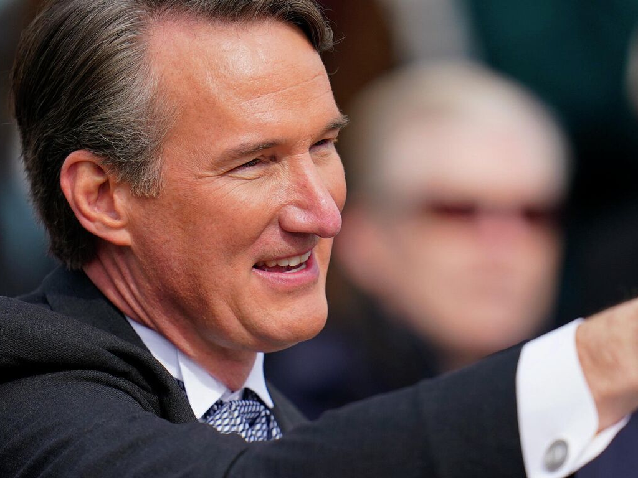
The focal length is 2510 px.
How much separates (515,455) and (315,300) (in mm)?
1552

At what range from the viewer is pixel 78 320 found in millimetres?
4692

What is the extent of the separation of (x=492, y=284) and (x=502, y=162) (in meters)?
0.50

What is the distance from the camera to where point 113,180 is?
4894 millimetres

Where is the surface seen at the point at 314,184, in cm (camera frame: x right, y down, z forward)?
(-1, -10, 481)

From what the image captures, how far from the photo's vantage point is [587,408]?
3.48 m

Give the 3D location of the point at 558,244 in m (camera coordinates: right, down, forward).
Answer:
(1.00, 0.02, 10.48)

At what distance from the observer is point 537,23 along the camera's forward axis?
11057 mm

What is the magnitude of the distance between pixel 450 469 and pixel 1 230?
8.44m

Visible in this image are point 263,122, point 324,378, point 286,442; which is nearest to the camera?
point 286,442

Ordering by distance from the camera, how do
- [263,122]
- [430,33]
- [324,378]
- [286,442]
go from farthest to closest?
[430,33], [324,378], [263,122], [286,442]

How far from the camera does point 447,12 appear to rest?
11333 millimetres

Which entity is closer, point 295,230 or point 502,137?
point 295,230

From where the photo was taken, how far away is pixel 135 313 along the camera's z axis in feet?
16.7

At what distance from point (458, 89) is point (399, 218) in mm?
694

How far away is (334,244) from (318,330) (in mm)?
5471

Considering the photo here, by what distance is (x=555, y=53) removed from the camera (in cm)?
1106

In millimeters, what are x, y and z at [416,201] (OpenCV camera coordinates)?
(397, -151, 10204)

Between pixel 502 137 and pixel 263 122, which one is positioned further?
pixel 502 137

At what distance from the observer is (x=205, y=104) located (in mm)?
4718

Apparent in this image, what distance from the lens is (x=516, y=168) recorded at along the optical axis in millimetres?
10163

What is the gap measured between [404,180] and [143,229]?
541cm

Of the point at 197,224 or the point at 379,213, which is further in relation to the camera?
the point at 379,213
